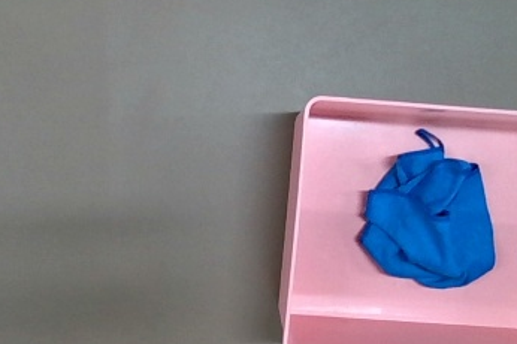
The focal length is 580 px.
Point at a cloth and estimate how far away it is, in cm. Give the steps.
Location: (429, 232)
Opposite edges: (381, 180), (493, 265)
Size in pixels = √((493 − 381)² + (265 − 180)²) = 141 px
Real size ≈ 14.3 cm
Depth = focal length × real size / size in pixels = 580 × 14.3 / 141 = 58.8 cm
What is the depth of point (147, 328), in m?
0.647
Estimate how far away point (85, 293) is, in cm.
64.2
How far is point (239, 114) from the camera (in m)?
0.608
